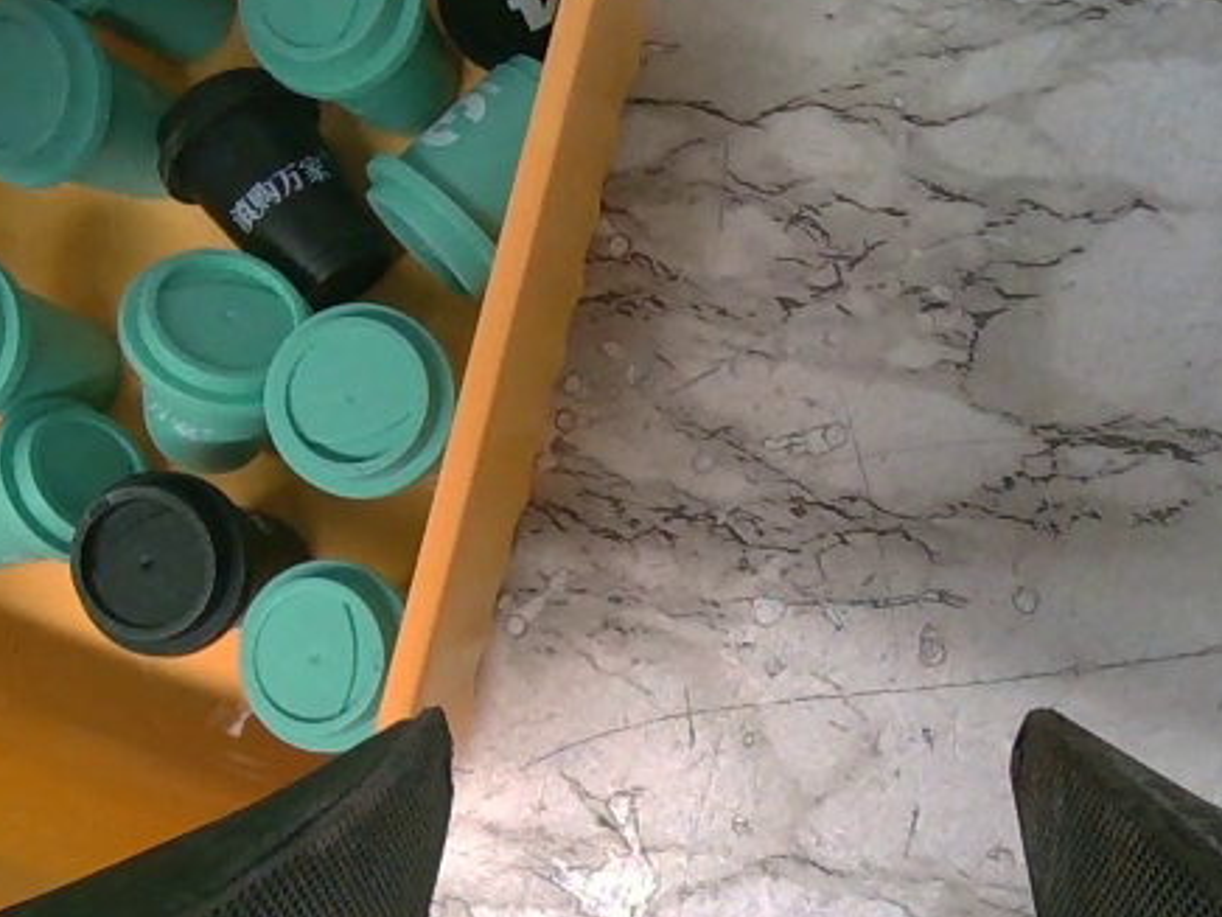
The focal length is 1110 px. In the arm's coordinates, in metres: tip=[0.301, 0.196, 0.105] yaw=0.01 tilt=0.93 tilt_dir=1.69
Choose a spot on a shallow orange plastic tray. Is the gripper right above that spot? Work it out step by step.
Shallow orange plastic tray: at (23, 755)
Going straight down, the gripper lands at: (784, 716)
Gap right in the picture ≈ -0.173 m
Gap up in the picture ≈ -0.010 m
Picture right, in the arm's axes = (cos(yaw), sin(yaw)) = (cos(0.01), sin(0.01)) = (1.000, 0.010)
Picture up, in the arm's axes = (-sin(yaw), cos(yaw)) = (-0.010, 1.000)
Move = gap right × picture right + gap up × picture up = -0.173 × (1.000, 0.010) + (-0.010) × (-0.010, 1.000) = (-0.173, -0.012) m
Goal = tip + move = (0.301, 0.196) + (-0.173, -0.012) = (0.128, 0.184) m
Distance to move = √((-0.173)² + (-0.012)²) = 0.173 m
Lined up (within 0.02 m)? 0.173 ≥ 0.02, so no
